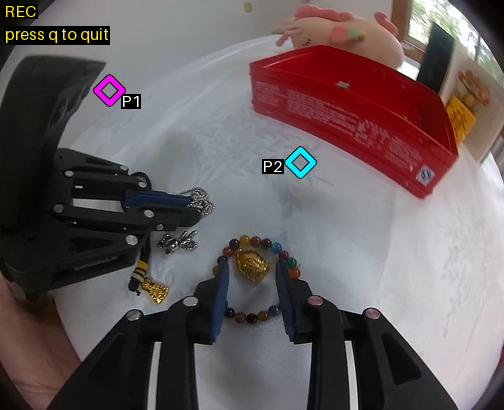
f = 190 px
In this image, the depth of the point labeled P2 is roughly 7.1 inches.
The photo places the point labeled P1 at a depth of 16.3 inches.
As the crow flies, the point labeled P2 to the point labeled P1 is 26.7 inches.
